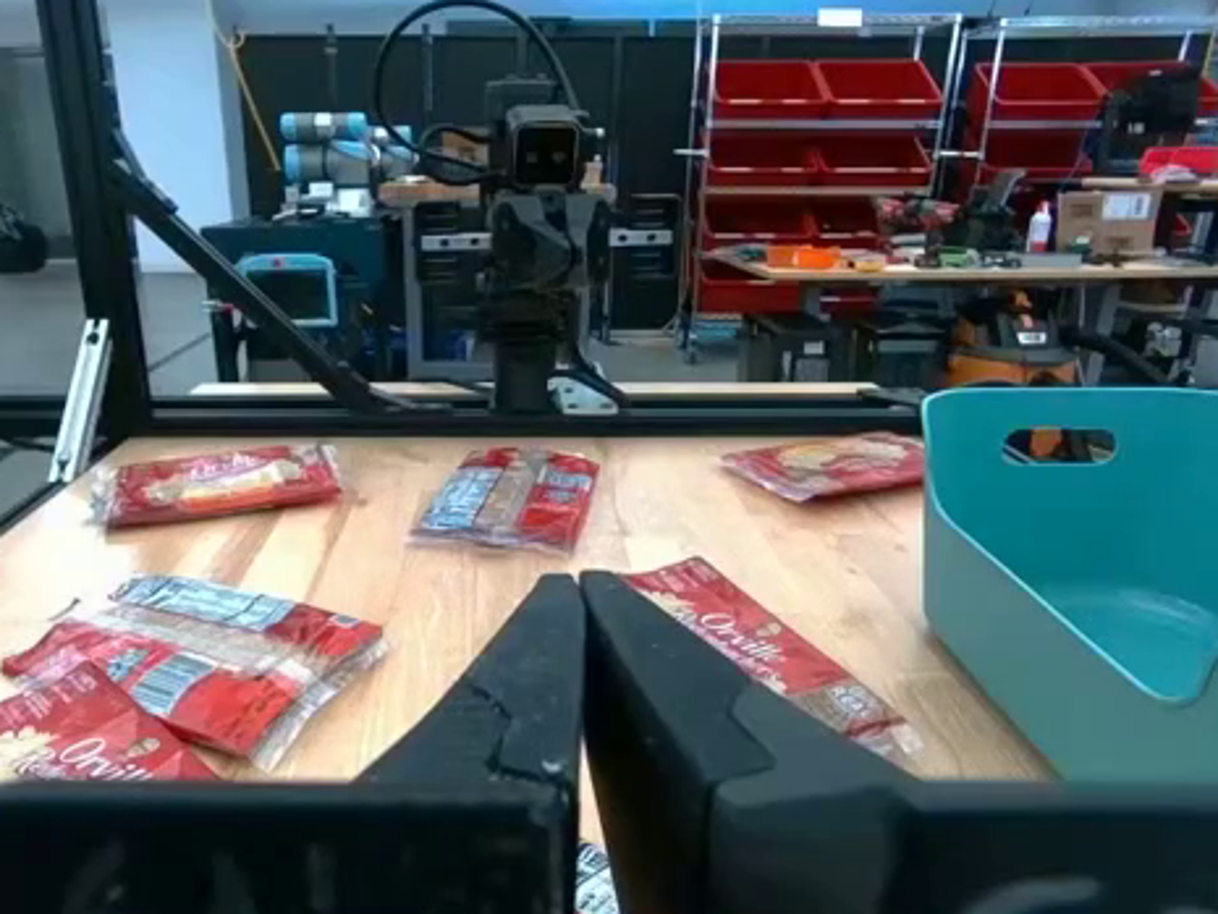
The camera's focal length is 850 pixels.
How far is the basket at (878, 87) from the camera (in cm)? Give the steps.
Real size: about 43.8 cm
Edges: (829, 89), (939, 89)
Size in pixels = 939 - 829 = 110 px
Depth = focal length * real size / size in pixels = 850 * 43.8 / 110 = 338.5 cm
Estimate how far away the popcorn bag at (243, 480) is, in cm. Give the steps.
Real size: about 17.3 cm
Edges: (94, 500), (335, 469)
Size in pixels = sqrt((335 - 94)^2 + (500 - 469)^2) = 243 px
Depth = focal length * real size / size in pixels = 850 * 17.3 / 243 = 60.5 cm
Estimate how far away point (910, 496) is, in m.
0.607
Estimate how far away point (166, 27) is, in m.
4.036
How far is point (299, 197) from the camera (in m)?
2.744
